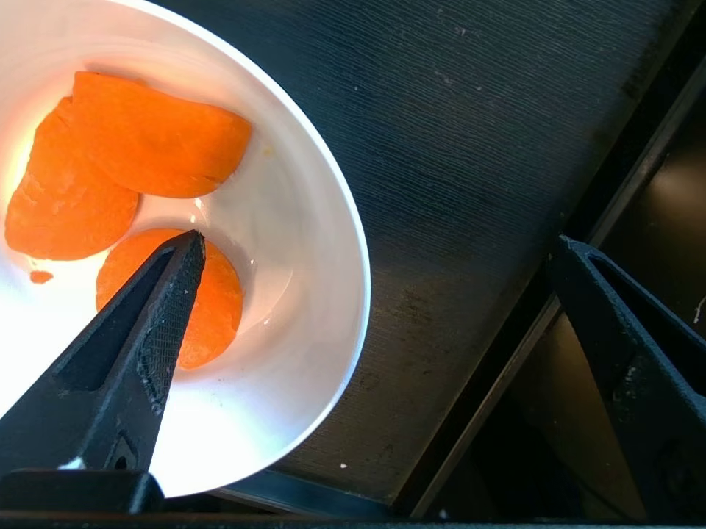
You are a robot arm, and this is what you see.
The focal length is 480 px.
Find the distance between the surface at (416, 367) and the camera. roughly 16.7 cm
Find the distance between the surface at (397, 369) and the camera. roughly 16.7 cm
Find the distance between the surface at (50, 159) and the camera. roughly 12.6 cm
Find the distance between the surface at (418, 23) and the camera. roughly 12.5 cm
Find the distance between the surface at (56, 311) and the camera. roughly 13.3 cm
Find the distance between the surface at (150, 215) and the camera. roughly 14.0 cm
